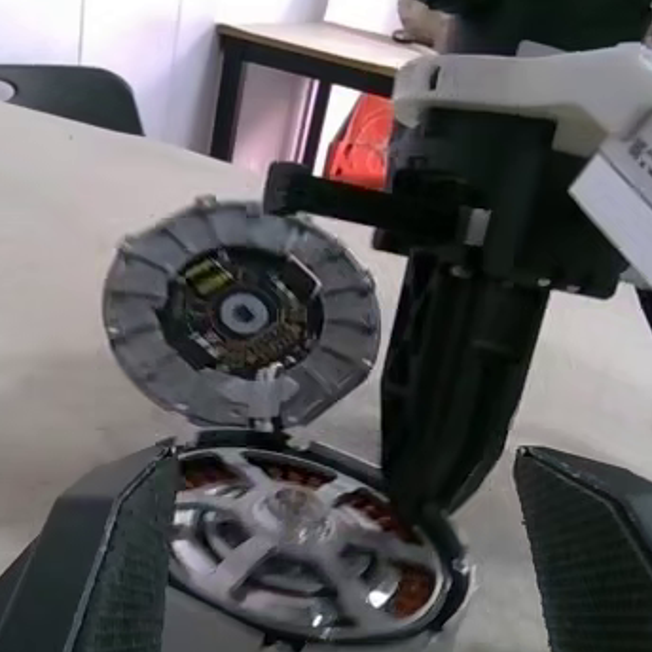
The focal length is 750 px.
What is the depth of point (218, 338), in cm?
21.1
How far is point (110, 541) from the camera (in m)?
0.074
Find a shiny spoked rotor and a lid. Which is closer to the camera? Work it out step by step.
Shiny spoked rotor: pixel (287, 543), depth ≈ 17.7 cm
Lid: pixel (241, 313), depth ≈ 21.1 cm
Depths: 17.7 < 21.1
Answer: shiny spoked rotor
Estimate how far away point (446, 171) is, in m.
0.173
